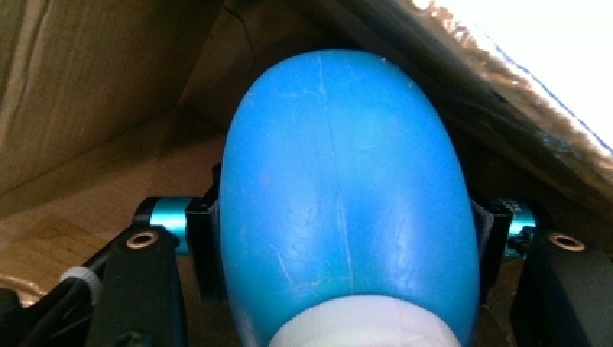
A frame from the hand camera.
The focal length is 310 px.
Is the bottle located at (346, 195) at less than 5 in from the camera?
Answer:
Yes
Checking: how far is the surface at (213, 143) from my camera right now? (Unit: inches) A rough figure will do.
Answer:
About 8 in from the camera.
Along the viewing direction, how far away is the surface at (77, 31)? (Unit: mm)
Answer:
83 mm.
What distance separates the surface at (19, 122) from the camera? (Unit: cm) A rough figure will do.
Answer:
Depth: 8 cm.
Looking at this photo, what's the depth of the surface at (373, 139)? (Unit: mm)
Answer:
Maybe 70 mm.
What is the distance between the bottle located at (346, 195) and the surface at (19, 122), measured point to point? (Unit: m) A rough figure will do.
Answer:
I get 0.09 m.
